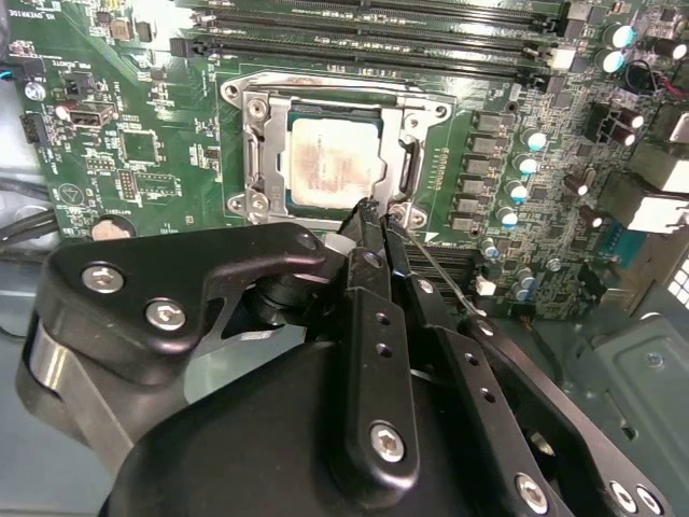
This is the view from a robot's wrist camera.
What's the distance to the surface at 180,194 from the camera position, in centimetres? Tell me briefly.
The range from the camera to the surface at 180,194 is 21.6 cm.

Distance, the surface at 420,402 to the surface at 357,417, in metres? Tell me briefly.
Taking depth into account, the surface at 420,402 and the surface at 357,417 are 0.025 m apart.

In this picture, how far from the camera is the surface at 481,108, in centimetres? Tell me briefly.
The range from the camera to the surface at 481,108 is 19.2 cm.

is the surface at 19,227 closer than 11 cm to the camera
nope

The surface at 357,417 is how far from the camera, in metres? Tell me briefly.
The surface at 357,417 sits 0.064 m from the camera.

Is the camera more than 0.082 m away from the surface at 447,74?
yep

